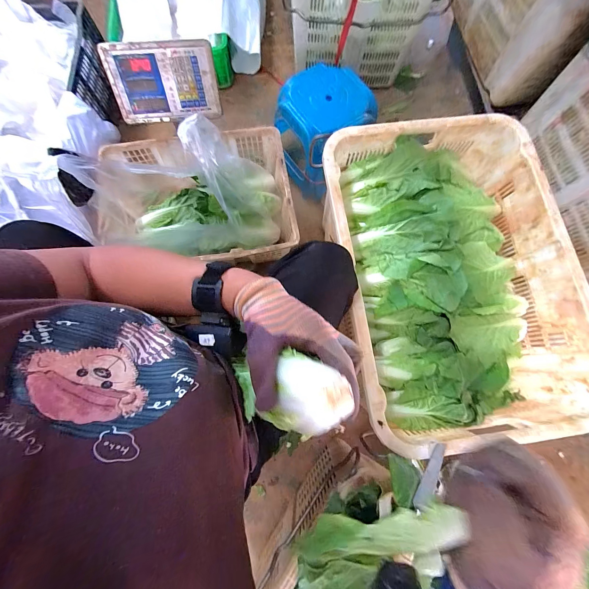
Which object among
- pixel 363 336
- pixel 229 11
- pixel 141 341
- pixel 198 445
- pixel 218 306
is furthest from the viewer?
pixel 229 11

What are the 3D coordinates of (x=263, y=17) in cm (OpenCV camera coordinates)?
(-12.3, -110.6, 106.5)

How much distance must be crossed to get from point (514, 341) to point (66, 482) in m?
0.780

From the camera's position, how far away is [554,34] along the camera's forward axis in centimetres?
70.9

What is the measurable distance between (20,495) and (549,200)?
0.870 m

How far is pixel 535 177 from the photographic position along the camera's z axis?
588 mm

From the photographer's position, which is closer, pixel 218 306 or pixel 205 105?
pixel 218 306

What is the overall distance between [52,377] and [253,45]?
1.435 metres

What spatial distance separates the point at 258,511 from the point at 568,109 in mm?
1315

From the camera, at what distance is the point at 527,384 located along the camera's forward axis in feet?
2.116

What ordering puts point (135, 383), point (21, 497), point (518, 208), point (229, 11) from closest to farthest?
point (21, 497) < point (135, 383) < point (518, 208) < point (229, 11)

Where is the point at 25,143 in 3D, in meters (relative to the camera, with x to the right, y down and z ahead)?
(-0.695, -0.390, 0.690)

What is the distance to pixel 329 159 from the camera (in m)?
0.582

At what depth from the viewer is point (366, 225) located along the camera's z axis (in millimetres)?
627

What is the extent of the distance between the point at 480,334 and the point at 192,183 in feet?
2.783

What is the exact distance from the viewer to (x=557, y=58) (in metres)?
0.731

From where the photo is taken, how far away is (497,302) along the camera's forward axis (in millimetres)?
590

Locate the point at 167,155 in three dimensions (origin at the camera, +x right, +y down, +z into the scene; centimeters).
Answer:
(-35.0, -38.3, 73.4)

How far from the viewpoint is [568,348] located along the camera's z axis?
55.8 cm

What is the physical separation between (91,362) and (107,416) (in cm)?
4.9

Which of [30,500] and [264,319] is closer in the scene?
[30,500]

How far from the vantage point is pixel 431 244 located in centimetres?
57.7
